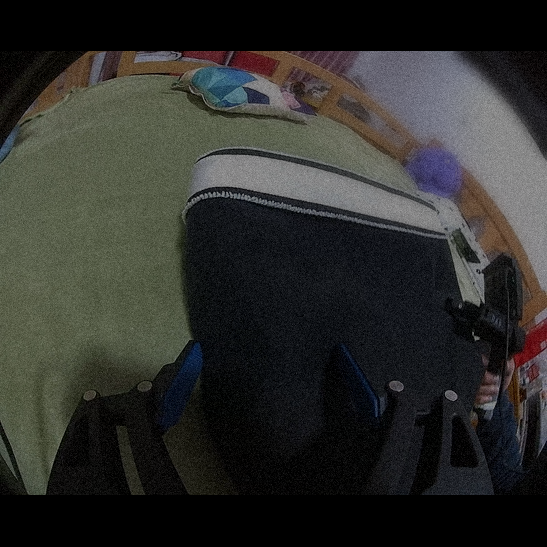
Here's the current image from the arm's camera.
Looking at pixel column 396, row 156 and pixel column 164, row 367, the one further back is pixel column 396, row 156.
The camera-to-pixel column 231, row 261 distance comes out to 5 in.
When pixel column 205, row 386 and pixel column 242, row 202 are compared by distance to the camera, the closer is pixel column 205, row 386.
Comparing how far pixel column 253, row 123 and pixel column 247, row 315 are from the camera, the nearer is pixel column 247, row 315.
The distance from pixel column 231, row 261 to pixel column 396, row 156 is 58 in.
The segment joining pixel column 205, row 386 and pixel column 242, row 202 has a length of 4 in.
